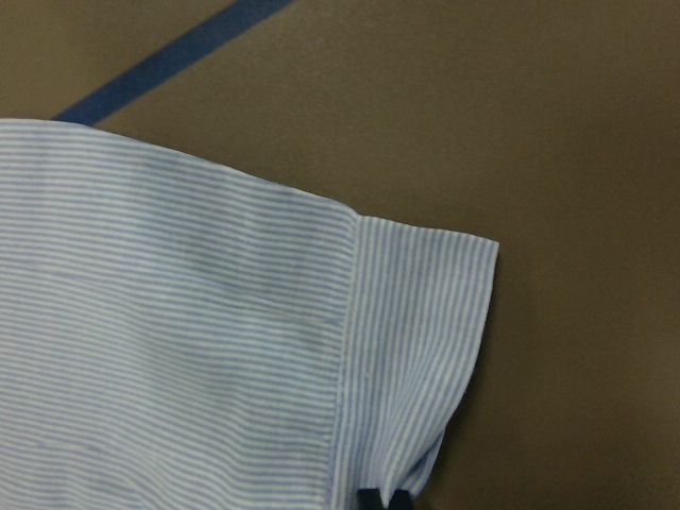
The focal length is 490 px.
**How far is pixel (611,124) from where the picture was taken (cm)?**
14.9 cm.

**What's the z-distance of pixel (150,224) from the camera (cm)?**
17.0 cm.

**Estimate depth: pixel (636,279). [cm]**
15.2 cm.

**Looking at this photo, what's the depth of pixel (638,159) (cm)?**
14.9 cm.

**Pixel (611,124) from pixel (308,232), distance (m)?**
0.100 m.

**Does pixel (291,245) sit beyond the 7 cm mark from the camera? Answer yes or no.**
Yes.

